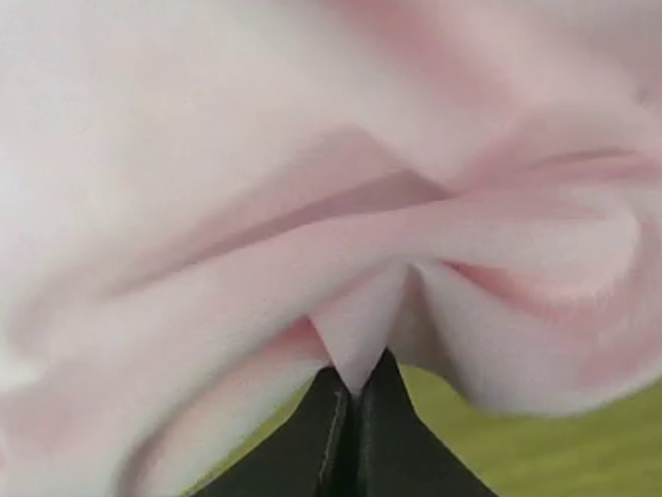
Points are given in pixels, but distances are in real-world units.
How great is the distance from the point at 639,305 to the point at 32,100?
12.7 centimetres

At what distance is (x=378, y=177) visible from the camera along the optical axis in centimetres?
15.3

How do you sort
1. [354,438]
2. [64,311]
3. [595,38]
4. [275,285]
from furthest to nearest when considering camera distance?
[64,311]
[275,285]
[595,38]
[354,438]

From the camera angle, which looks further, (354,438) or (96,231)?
(96,231)

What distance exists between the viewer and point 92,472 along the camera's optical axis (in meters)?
0.187

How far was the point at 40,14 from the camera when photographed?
150mm

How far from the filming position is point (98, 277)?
173 millimetres

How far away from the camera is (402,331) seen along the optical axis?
0.157 meters

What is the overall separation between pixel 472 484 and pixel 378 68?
8.4cm

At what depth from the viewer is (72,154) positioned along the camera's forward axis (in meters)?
0.162

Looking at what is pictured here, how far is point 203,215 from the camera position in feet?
0.533

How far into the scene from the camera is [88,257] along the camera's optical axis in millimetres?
171

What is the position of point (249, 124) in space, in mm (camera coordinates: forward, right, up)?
(153, -15, 24)

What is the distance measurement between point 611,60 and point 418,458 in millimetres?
82

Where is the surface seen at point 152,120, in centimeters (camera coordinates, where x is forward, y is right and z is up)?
(15.6, -3.5, 2.5)

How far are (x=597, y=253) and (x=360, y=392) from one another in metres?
0.058

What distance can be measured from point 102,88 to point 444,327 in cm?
8.2

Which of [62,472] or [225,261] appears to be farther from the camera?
[62,472]

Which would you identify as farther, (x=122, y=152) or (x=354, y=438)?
(x=122, y=152)

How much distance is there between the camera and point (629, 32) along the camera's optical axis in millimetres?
132

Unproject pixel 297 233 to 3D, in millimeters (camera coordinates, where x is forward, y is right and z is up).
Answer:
(158, -7, 3)

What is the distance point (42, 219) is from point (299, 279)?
57mm

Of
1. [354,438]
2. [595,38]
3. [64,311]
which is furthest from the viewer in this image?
[64,311]
